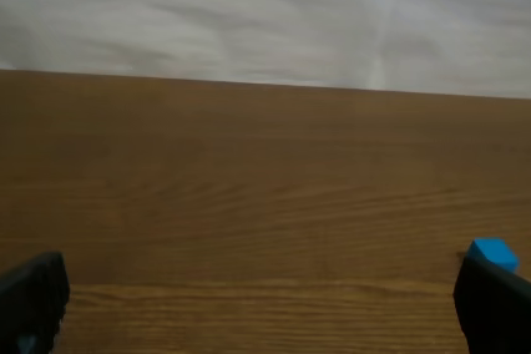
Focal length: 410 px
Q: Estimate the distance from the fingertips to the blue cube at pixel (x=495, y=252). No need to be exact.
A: About 0.31 meters.
